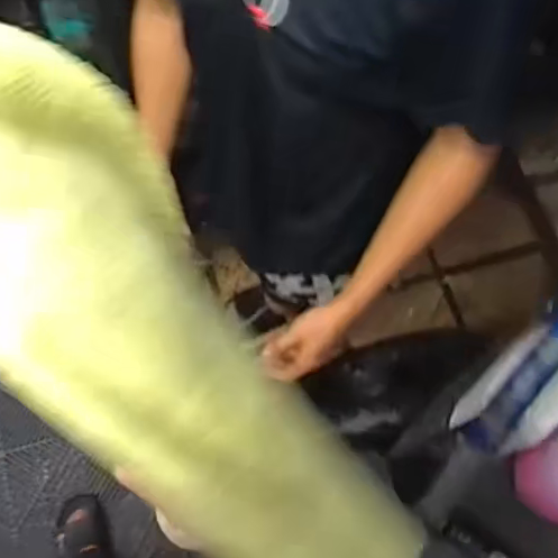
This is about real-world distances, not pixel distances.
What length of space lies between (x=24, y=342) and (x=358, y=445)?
1287 mm

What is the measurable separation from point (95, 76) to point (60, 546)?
145.2cm

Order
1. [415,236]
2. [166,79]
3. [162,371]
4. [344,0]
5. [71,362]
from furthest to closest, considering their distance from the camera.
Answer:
[166,79]
[415,236]
[344,0]
[162,371]
[71,362]

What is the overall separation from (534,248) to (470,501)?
79.2 centimetres

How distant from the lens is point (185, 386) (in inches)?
12.53

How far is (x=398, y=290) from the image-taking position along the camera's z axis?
173.7 cm

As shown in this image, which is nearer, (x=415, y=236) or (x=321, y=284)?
(x=415, y=236)

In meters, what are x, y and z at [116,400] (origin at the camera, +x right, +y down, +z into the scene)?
(-0.078, 0.058, 0.296)

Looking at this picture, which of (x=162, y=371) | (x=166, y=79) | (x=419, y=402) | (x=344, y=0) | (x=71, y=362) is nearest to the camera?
(x=71, y=362)

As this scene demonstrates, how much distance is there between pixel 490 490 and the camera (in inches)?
45.69

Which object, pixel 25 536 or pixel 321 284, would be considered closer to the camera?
pixel 321 284

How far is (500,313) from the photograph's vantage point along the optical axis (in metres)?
1.763

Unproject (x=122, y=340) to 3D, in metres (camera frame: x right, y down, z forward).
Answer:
(-0.074, 0.029, 0.295)

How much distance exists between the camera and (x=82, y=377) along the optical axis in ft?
0.936

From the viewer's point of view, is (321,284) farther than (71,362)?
Yes

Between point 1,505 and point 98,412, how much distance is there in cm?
147.9

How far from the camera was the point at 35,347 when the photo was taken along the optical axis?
0.883 feet

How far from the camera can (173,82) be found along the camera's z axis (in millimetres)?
908

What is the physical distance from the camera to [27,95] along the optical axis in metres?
0.278

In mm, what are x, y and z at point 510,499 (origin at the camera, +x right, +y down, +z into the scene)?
(394, 379, 1127)

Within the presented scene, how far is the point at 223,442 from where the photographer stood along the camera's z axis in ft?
1.101

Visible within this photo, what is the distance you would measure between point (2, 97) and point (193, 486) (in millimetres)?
211

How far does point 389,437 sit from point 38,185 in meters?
1.276
